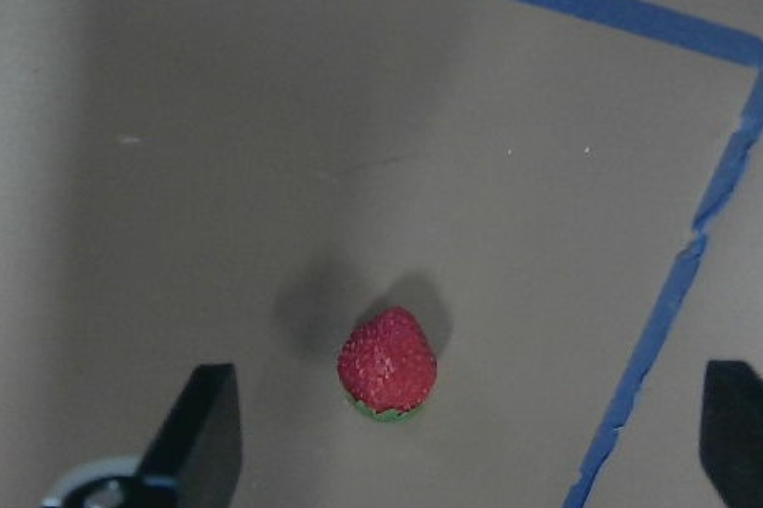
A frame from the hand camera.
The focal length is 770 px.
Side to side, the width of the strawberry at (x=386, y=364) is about 0.031 m.
